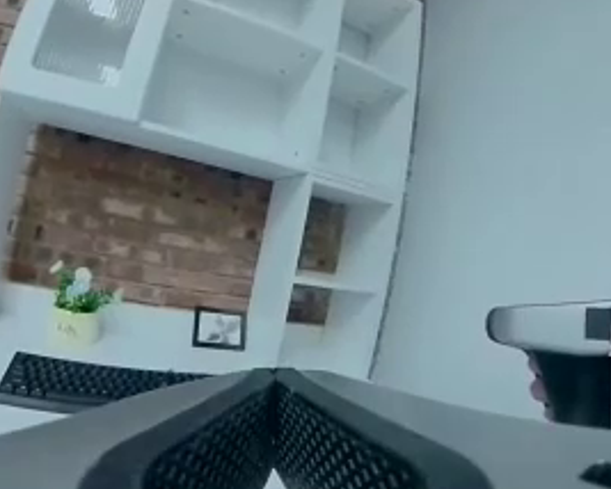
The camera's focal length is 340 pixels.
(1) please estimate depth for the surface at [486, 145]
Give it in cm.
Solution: ~109.2 centimeters
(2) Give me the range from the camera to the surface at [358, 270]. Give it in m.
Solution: ~1.067 meters
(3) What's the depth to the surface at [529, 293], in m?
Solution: ~0.924 meters
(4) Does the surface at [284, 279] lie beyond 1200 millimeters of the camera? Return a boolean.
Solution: false
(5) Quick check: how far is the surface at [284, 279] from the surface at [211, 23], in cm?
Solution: ~66.2 centimeters
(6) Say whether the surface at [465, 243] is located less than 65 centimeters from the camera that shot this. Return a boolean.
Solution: false
